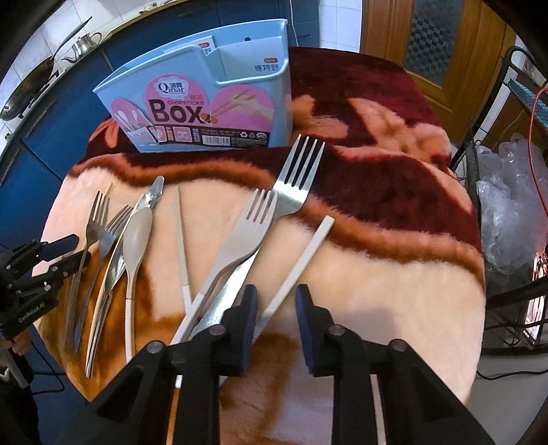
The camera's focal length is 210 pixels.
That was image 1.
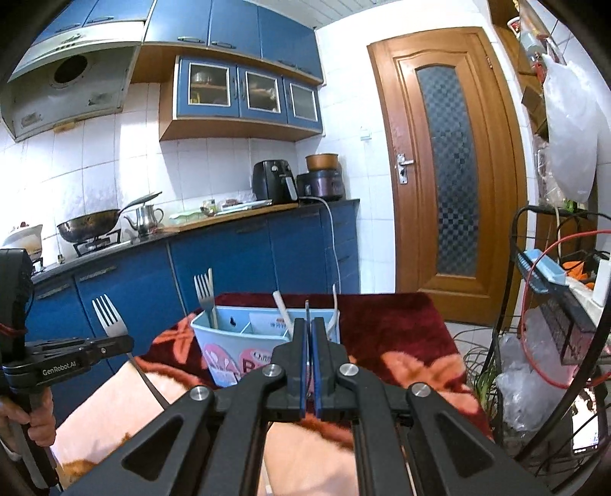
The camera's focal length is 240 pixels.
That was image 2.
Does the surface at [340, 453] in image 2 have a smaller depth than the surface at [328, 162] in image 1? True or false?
false
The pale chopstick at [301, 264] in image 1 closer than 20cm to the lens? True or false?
true
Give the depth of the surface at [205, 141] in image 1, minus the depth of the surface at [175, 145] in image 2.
-90.5cm
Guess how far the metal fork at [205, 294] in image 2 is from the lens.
approximately 31.5cm
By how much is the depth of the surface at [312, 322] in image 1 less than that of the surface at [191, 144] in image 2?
106.6cm
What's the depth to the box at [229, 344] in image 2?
approximately 25.9cm
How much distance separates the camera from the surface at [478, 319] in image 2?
approximately 114.4cm
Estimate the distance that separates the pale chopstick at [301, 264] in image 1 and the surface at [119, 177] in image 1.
approximately 22.2cm
